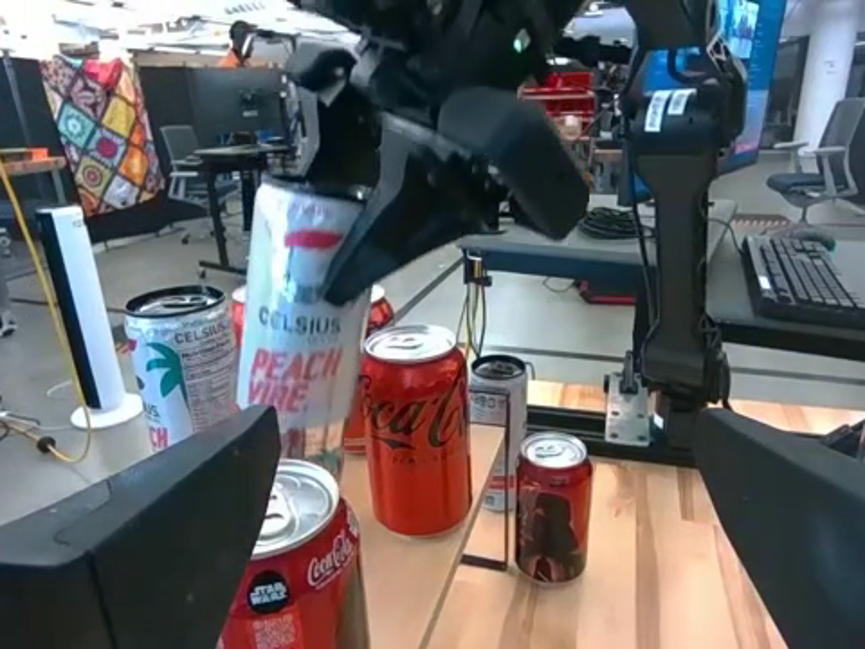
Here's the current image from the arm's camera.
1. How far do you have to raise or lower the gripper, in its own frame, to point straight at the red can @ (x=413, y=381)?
3.2 in down
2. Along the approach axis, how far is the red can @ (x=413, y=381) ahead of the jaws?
7.8 in
